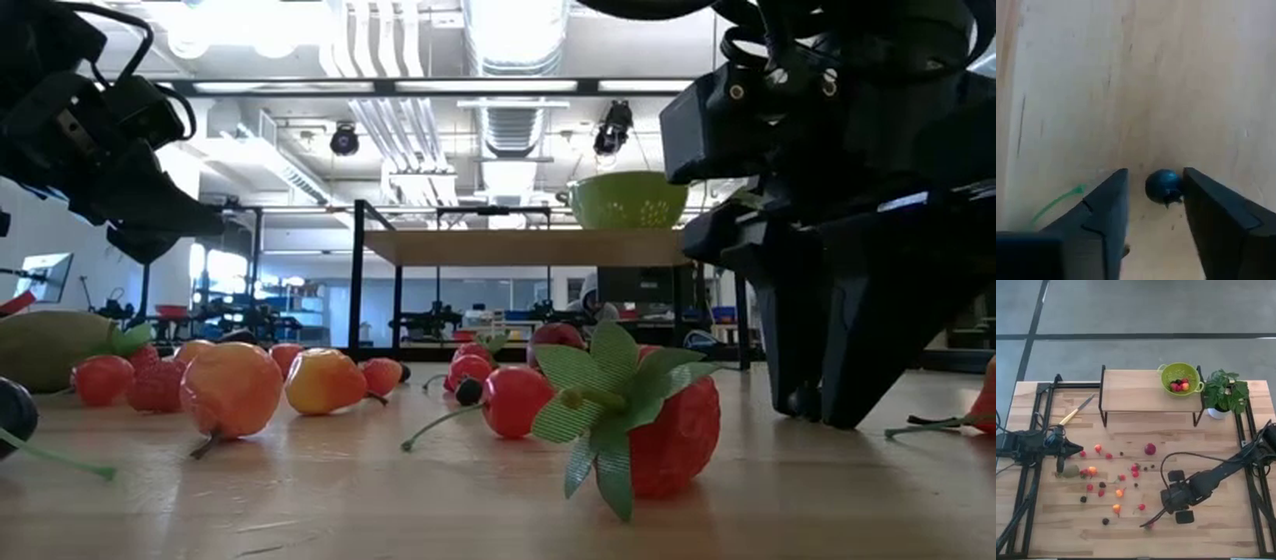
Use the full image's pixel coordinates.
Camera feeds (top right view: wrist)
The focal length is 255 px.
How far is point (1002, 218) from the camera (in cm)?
10.8
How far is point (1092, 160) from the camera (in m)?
0.107
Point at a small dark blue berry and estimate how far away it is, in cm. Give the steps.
Location: (1162, 186)
Edge pixels: (1162, 169), (1165, 206)
Span in pixels = √((1165 - 1162)² + (206 - 169)²) = 37 px
Physical span ≈ 1.6 cm
Distance from the camera = focal length · physical span / span in pixels = 255 · 1.6 / 37 = 11.0 cm
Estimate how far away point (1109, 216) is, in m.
0.066
